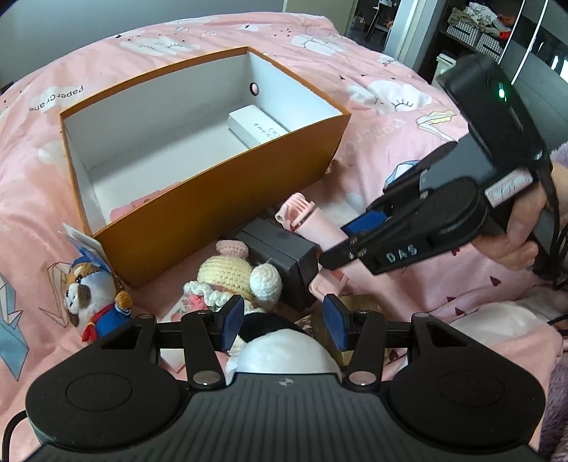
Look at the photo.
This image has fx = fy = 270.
The white box at pixel x=257, y=126 is further than the dark box at pixel x=280, y=249 by how much, in inches? Leave out the unit.
5.3
distance camera point x=262, y=259
[inches] Leave out the unit.
9.1
Which one is closer up, the orange box at pixel x=227, y=199 or point x=344, y=85?
orange box at pixel x=227, y=199
Tell me if the crochet doll at pixel x=234, y=274 is nearer to the camera than 18 inches.
Yep
does the camera sit more than 60 inches from the doorway at pixel x=375, y=25
Yep
How far does the orange box at pixel x=227, y=199 sit from point x=271, y=262, in inches? Leave out the unit.
3.1
Report the depth value at the pink selfie stick at pixel x=312, y=224. [inches] Leave out the unit.
9.0
